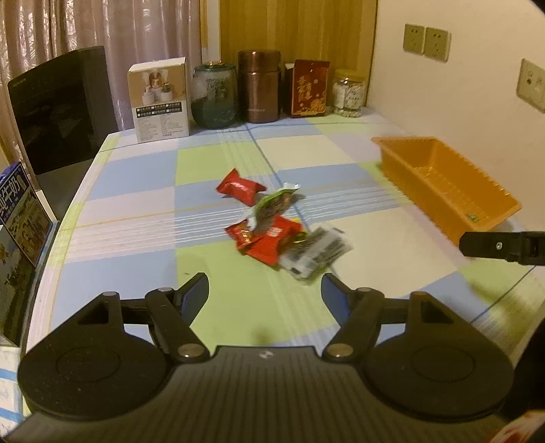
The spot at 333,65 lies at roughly 681 millimeters from the camera.
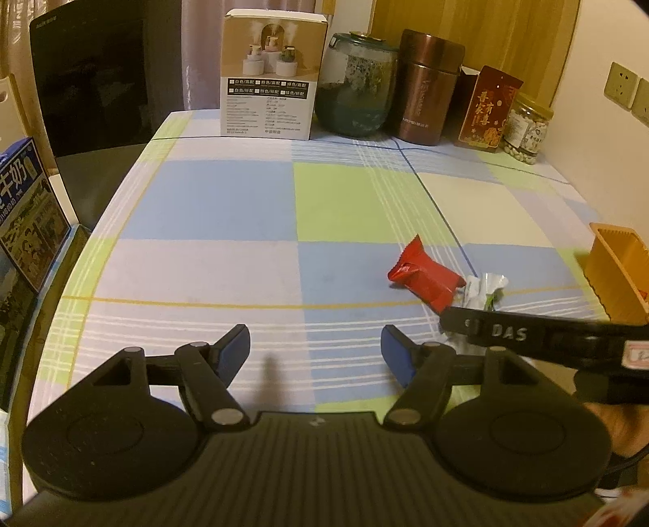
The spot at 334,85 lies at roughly 399 millimeters from the camera.
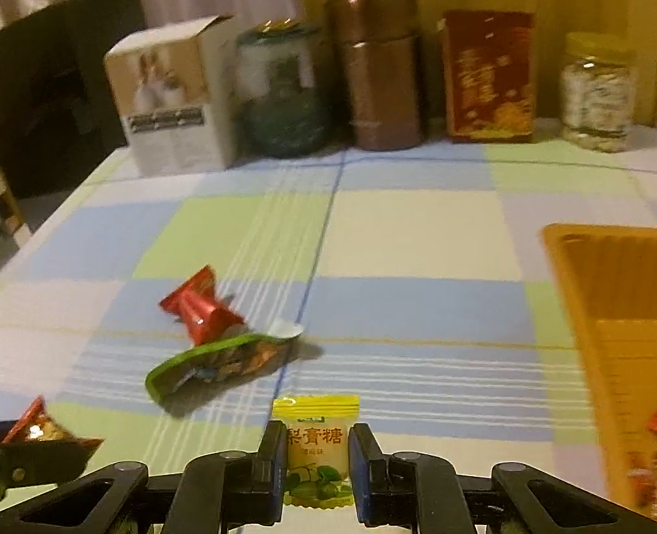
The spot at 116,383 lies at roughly 327 millimeters from the camera.
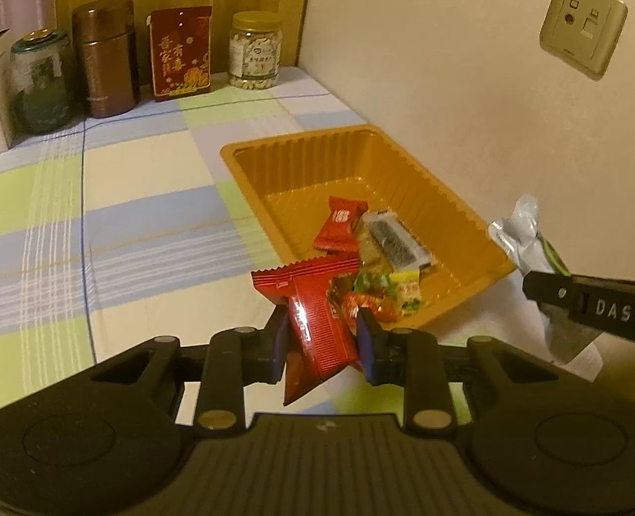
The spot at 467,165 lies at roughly 451 millimeters from the camera.
